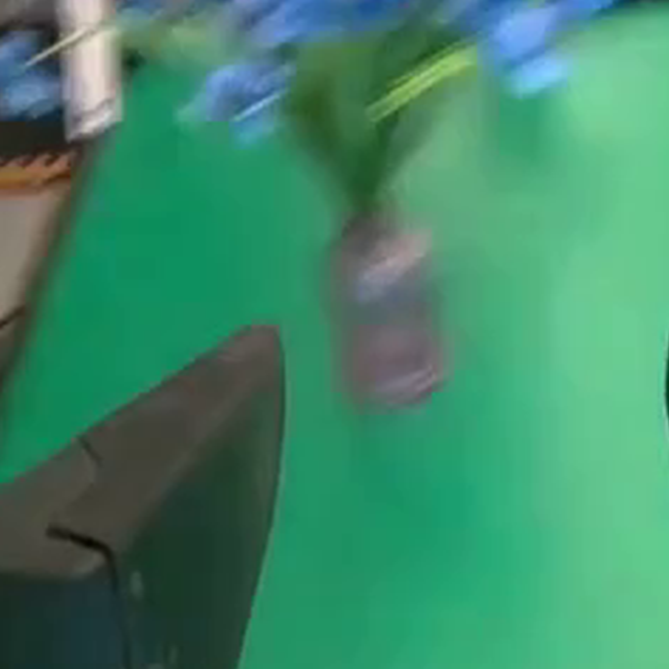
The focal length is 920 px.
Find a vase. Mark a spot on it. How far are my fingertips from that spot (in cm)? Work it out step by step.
Where the fingertips would meet: pixel (470, 378), depth ≈ 10.9 cm
Vase: pixel (382, 289), depth ≈ 46.9 cm
Forward = object depth - fingertip depth = 46.9 - 10.9 = 36.0 cm
Right of the fingertips ≈ -1.0 cm
Down from the fingertips ≈ 1.6 cm
Total distance = √(forward² + right² + down²) = √(36.0² + (-1.0)² + 1.6²) = 36.0 cm
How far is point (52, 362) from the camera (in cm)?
58.1
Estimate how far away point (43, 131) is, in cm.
77.2
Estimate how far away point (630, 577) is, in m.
0.435
